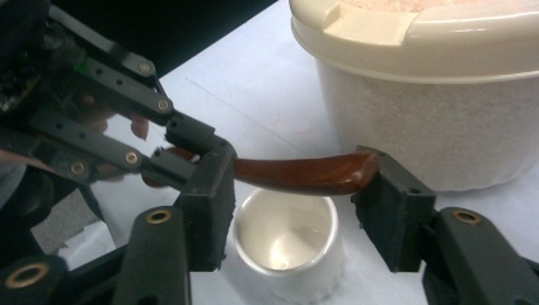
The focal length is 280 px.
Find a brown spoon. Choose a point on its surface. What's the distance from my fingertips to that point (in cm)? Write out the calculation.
Where the fingertips would meet: pixel (290, 168), depth ~ 11.2 cm
Brown spoon: pixel (337, 174), depth ~ 8.4 cm
Forward = object depth - fingertip depth = 8.4 - 11.2 = -2.8 cm
Right of the fingertips ~ 1.2 cm
Down from the fingertips ~ 0.0 cm
Distance = sqrt(forward**2 + right**2 + down**2) = sqrt((-2.8)**2 + 1.2**2 + 0.0**2) = 3.0 cm
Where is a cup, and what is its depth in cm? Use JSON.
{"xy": [286, 237], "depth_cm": 21.2}
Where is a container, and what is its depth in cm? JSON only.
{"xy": [429, 67], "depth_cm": 11.6}
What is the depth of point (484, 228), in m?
0.064
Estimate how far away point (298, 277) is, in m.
0.148
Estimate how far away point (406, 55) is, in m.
0.117
